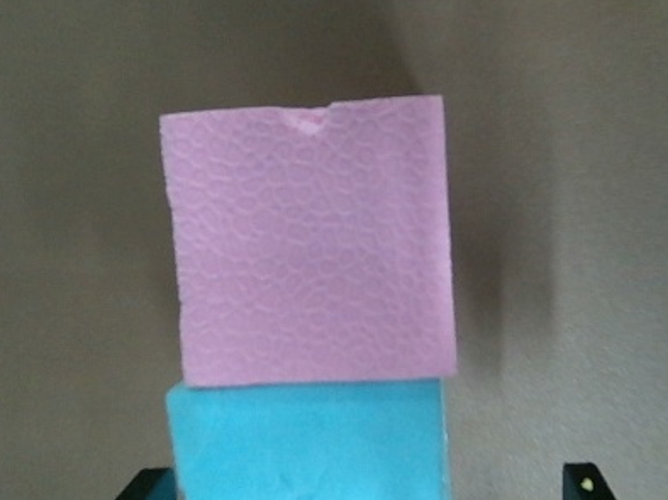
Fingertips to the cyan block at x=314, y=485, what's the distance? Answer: about 0.024 m
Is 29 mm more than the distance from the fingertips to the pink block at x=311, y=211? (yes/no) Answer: no
